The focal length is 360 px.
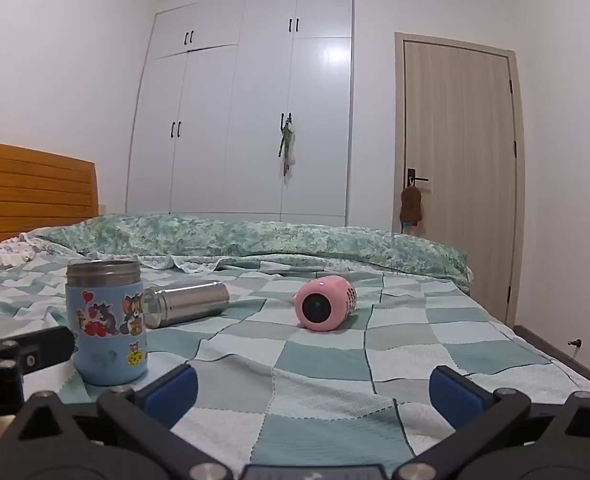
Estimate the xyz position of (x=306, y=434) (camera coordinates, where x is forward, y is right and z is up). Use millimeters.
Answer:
(220, 7, -133)

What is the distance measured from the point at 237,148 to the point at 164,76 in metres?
0.978

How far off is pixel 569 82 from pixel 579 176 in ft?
1.874

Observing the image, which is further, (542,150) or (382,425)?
(542,150)

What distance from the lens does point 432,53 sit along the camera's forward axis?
2170 millimetres

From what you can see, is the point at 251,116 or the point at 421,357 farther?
the point at 251,116

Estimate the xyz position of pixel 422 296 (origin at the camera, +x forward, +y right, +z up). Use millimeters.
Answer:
(721, 271, -117)

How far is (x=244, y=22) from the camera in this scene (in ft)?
7.987

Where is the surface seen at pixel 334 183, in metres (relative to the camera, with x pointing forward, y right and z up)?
(2.318, 0.256, 0.371)

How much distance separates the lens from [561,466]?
0.040 metres

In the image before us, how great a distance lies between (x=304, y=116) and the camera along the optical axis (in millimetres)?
2349

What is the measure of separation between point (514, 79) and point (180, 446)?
284.2cm

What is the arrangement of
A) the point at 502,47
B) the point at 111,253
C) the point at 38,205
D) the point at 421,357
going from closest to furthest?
the point at 421,357 → the point at 111,253 → the point at 38,205 → the point at 502,47

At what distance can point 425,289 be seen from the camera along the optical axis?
0.797 metres

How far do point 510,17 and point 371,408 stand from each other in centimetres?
308.6

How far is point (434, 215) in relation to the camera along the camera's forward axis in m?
2.199

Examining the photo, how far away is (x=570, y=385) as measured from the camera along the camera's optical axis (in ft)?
0.768

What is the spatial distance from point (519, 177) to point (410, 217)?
86.5 centimetres

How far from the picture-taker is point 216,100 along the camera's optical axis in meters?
2.477

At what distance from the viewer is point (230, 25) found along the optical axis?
8.062ft

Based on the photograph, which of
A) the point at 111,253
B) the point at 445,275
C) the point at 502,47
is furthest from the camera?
the point at 502,47

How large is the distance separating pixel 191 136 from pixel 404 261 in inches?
78.93

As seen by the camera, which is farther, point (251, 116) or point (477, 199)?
point (251, 116)
